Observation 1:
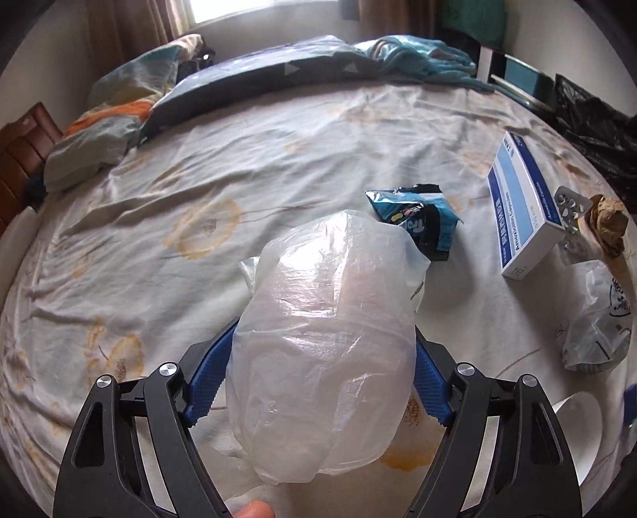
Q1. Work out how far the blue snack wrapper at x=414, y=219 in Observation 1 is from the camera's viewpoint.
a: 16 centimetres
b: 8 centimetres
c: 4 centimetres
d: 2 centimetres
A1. a

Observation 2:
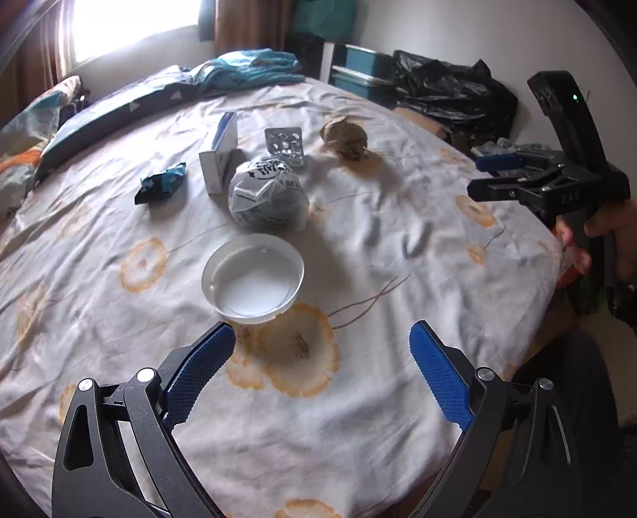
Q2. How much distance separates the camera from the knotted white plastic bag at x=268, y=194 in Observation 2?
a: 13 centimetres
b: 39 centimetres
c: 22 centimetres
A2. c

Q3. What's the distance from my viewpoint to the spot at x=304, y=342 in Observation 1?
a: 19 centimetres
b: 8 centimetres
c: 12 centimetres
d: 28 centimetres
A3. b

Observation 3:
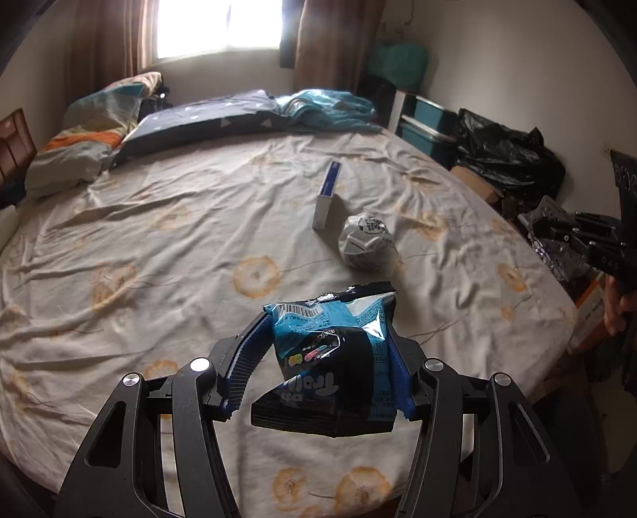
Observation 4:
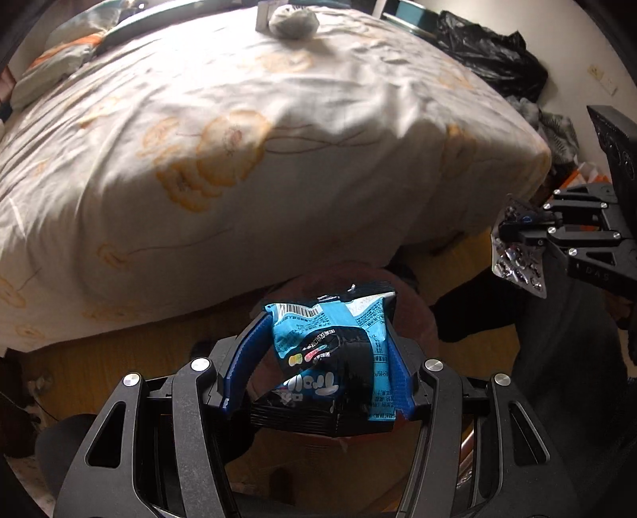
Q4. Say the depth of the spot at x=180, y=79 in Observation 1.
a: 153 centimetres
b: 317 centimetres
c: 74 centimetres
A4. c

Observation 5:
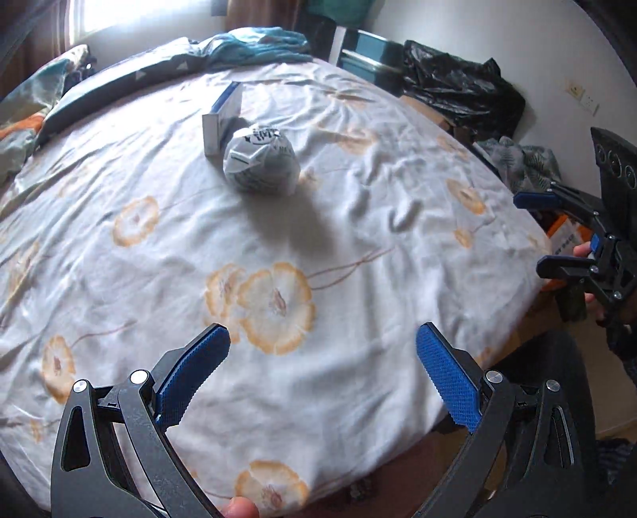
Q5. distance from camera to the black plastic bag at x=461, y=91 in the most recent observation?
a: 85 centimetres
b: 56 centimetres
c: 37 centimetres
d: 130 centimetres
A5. a

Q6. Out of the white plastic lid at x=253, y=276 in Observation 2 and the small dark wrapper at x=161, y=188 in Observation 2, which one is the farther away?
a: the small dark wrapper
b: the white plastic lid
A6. a

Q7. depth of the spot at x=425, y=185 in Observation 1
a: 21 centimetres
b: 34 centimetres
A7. a

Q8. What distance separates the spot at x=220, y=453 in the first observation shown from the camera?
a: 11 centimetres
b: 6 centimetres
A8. a

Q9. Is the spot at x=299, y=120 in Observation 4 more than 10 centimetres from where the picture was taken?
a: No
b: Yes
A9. b

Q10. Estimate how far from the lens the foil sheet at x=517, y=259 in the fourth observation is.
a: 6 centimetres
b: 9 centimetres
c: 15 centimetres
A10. c

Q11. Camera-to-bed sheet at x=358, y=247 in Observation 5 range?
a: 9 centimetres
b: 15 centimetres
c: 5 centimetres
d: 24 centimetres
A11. d

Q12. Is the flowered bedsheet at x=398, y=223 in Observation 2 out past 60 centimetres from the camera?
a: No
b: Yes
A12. a

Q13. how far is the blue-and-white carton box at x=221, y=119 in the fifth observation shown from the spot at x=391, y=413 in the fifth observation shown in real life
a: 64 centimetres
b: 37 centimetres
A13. b

